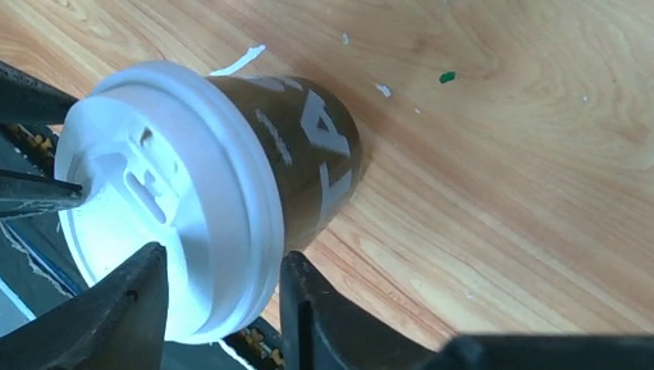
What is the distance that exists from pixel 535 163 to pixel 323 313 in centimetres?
14.1

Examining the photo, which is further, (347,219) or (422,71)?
(347,219)

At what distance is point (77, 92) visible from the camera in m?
0.306

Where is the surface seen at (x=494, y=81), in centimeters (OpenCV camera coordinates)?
(5.9, -3.7, 20.9)

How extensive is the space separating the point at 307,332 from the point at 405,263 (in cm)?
15.8

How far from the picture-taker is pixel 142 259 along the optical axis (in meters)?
0.125

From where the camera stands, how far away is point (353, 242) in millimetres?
253

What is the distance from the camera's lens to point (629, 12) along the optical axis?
0.612ft

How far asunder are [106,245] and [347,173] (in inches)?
3.79

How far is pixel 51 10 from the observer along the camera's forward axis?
298 millimetres

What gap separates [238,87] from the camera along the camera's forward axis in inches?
6.89

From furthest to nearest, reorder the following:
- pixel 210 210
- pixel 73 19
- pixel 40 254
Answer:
pixel 40 254 → pixel 73 19 → pixel 210 210

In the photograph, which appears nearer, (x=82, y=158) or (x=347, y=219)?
(x=82, y=158)

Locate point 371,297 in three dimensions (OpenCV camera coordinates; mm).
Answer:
(19, 52, 257)

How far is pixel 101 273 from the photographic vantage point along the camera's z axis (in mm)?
171

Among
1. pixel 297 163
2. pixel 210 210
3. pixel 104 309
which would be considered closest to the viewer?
pixel 104 309

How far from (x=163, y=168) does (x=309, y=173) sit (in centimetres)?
5.3

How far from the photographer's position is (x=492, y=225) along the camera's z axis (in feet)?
0.734

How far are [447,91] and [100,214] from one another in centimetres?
13.4

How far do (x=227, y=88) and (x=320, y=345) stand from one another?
4.24 inches

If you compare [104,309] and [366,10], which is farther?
[366,10]

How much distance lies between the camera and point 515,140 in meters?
0.212

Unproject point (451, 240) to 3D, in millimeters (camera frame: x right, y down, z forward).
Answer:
(49, 22, 233)
